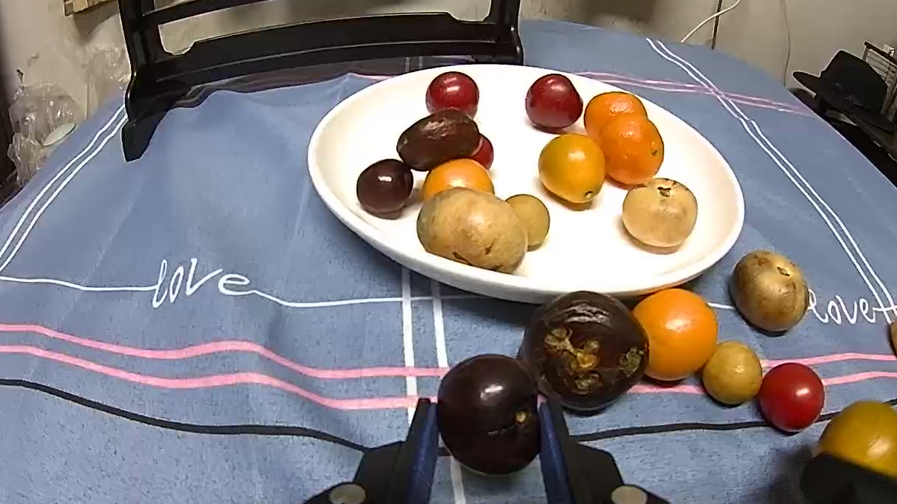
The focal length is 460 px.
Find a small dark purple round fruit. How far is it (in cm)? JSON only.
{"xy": [487, 418], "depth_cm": 10.9}
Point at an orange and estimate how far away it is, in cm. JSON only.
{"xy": [677, 320], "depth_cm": 16.6}
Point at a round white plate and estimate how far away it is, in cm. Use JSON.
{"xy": [587, 250], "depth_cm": 23.0}
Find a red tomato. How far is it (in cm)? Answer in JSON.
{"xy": [789, 394], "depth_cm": 15.7}
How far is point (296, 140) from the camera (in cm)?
28.3
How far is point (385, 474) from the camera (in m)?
0.088
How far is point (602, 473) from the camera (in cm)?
8.7
